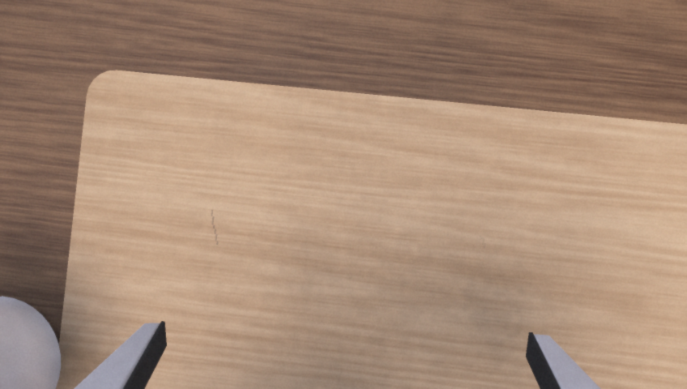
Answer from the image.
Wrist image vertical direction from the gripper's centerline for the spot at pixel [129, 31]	up
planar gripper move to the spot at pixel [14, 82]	130mm to the left and 44mm up
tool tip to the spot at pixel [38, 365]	130mm
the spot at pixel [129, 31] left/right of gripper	left
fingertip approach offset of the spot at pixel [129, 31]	113mm
